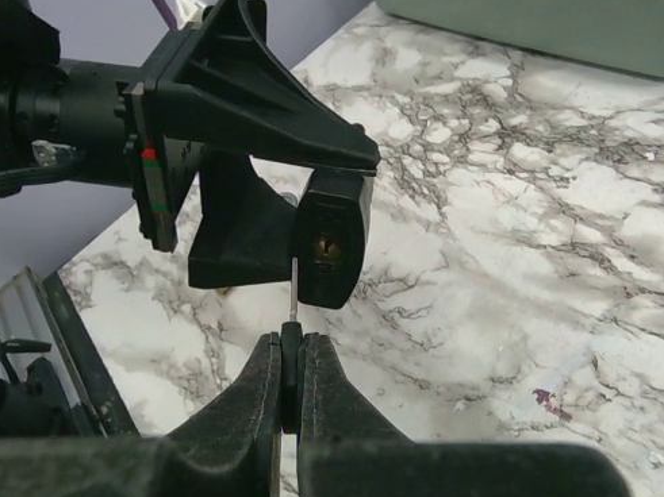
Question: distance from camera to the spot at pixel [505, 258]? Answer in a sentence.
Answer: Relative to the camera, the spot at pixel [505, 258] sits at a depth of 368 mm.

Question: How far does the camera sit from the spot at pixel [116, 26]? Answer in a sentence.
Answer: The range from the camera to the spot at pixel [116, 26] is 614 mm.

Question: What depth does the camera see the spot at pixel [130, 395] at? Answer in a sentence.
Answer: The spot at pixel [130, 395] is at a depth of 433 mm.

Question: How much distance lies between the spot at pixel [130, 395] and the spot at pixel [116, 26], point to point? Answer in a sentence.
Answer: The segment joining the spot at pixel [130, 395] and the spot at pixel [116, 26] has a length of 426 mm.

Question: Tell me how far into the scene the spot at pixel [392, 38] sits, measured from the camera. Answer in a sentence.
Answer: The distance between the camera and the spot at pixel [392, 38] comes out to 643 mm.

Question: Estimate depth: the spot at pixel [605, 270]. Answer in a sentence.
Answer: In camera coordinates, the spot at pixel [605, 270] has a depth of 330 mm.

